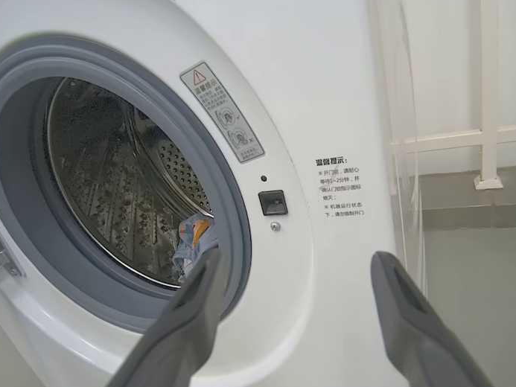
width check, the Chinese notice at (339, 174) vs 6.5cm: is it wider no
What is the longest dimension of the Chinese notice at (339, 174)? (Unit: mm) 44mm
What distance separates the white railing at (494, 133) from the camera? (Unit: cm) 89cm
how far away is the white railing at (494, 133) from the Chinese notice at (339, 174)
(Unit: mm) 814mm
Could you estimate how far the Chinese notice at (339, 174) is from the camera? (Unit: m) 0.25m
